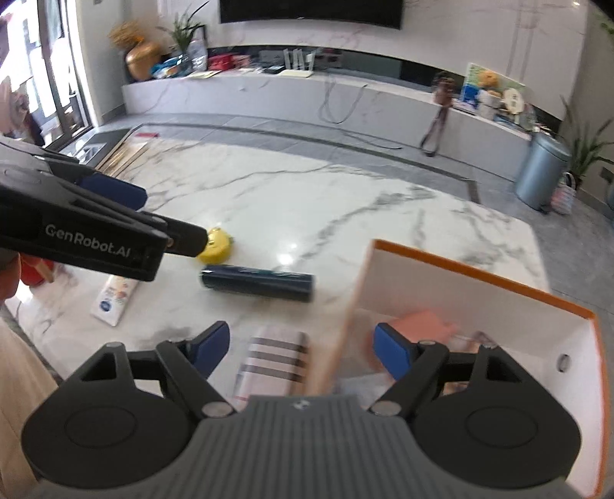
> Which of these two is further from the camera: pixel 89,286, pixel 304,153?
Pixel 304,153
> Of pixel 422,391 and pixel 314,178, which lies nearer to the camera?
Pixel 422,391
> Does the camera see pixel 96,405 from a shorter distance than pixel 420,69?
Yes
